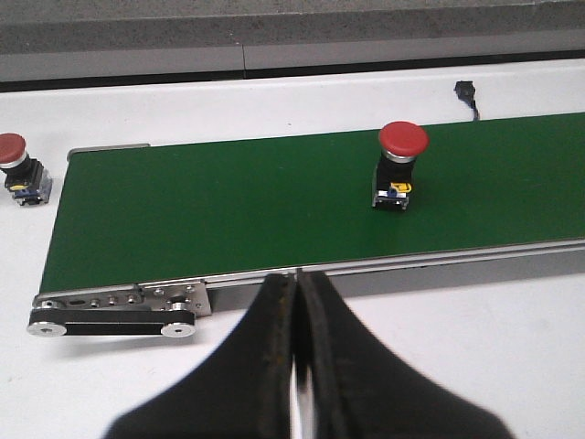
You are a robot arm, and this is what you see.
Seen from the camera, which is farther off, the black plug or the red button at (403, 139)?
the black plug
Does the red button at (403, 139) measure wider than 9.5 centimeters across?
no
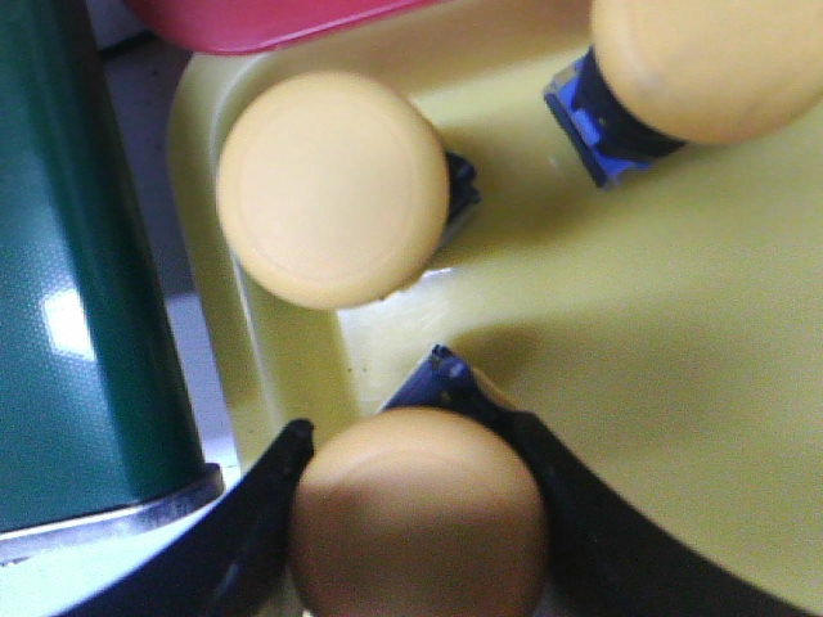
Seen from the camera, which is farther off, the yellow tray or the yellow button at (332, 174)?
the yellow tray
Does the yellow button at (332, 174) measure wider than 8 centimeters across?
no
